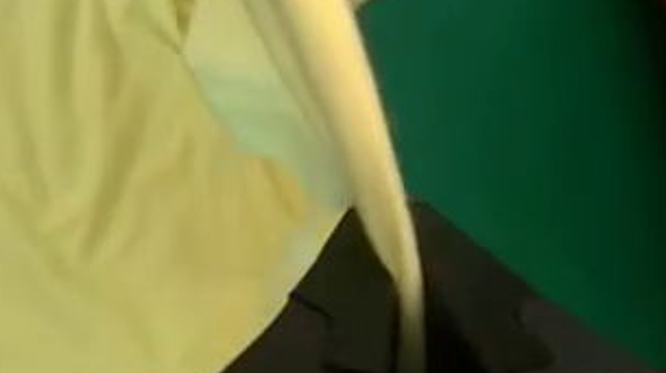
Of the two, the spot at pixel 363,371 and the spot at pixel 167,81, which is closest to the camera?
The spot at pixel 363,371.
Of the two, the spot at pixel 640,3 and the spot at pixel 46,352, which is closest to the camera?
The spot at pixel 46,352.
Of the two, the spot at pixel 40,352 and the spot at pixel 584,164, which is closest to the camera?
The spot at pixel 40,352.
Distance from camera to the spot at pixel 610,323: does it exceed 35 inches? True or false?
False.
If you stretched a string from the spot at pixel 610,323 straight to the spot at pixel 40,352, how long would it be?
12.1 inches.
